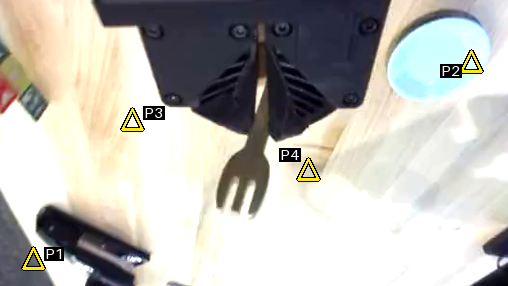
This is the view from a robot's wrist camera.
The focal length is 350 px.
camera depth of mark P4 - 41.9cm
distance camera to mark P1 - 277.1cm
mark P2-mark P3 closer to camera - Mark P2
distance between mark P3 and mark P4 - 20.6cm
